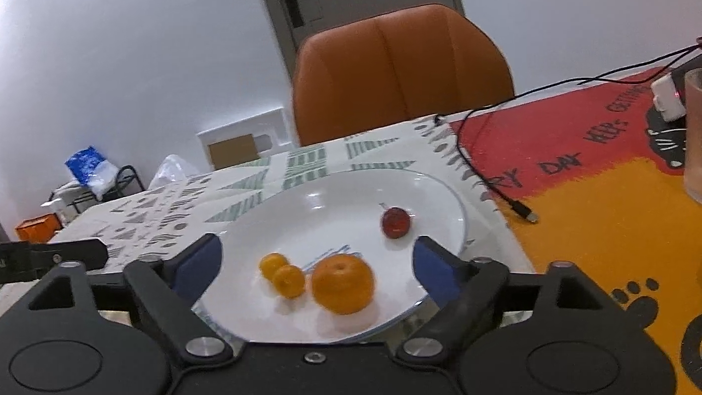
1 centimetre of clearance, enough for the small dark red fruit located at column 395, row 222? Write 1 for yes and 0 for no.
0
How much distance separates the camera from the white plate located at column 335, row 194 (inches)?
13.8 inches.
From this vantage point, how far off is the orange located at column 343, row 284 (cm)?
22.2 centimetres.
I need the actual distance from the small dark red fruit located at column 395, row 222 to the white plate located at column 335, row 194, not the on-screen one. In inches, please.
3.1 inches.
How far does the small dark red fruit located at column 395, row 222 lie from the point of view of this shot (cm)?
28.7 centimetres.
